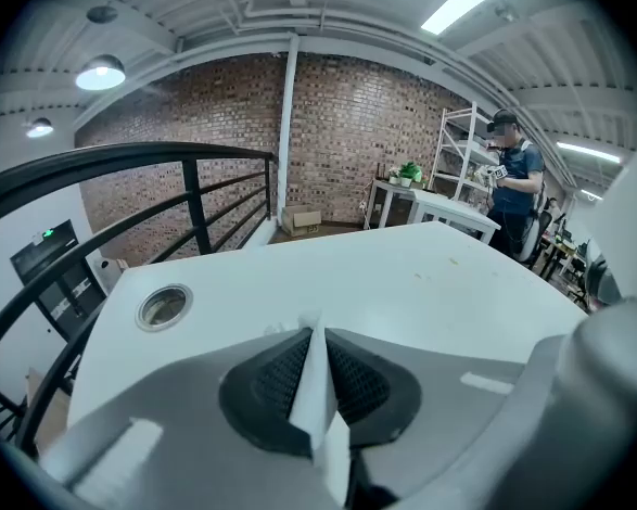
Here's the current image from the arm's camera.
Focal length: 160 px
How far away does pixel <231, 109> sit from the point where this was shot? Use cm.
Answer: 146.2 centimetres.
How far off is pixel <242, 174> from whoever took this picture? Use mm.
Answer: 1923 millimetres.
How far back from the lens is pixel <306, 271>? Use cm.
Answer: 20.2 centimetres.
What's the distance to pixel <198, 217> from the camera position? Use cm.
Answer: 67.3 centimetres.
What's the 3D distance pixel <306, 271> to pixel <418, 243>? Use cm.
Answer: 25.3 centimetres.
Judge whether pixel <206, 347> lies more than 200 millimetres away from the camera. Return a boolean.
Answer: False
